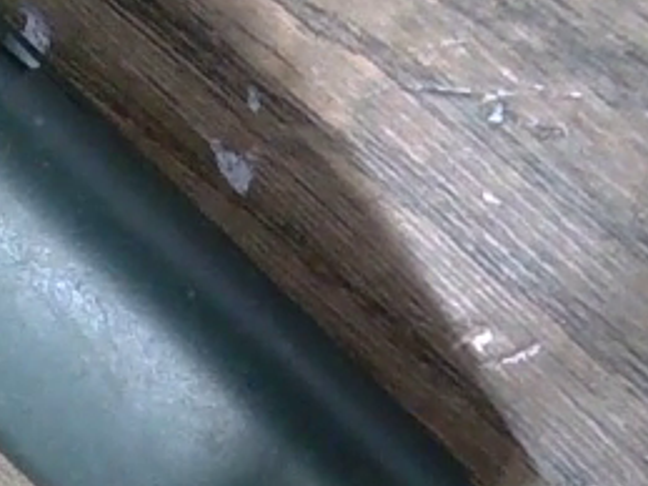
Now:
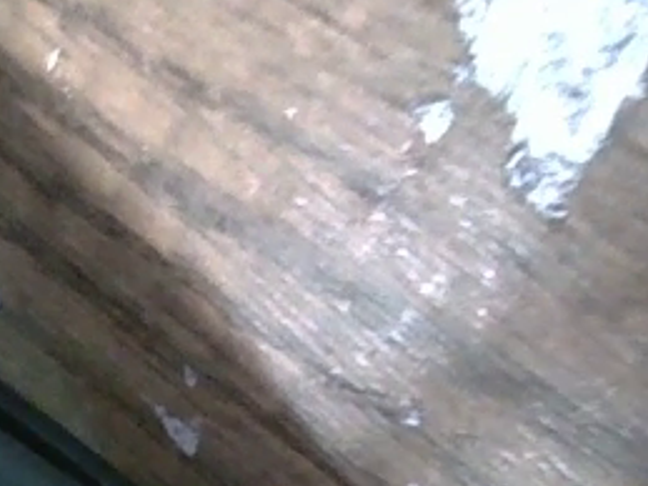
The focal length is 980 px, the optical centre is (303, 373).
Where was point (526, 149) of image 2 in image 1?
out of view
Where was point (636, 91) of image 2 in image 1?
out of view
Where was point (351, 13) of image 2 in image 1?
out of view
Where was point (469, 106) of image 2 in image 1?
out of view
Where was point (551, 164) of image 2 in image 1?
out of view
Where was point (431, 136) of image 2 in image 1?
out of view
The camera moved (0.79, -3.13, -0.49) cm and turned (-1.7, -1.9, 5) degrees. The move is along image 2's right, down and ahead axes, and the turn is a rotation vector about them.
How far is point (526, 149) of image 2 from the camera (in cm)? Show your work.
Same point in image 1: out of view, so can't triangulate
Depth ≈ 7.5 cm
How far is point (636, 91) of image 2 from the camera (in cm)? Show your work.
Same point in image 1: out of view, so can't triangulate
Depth ≈ 6.8 cm
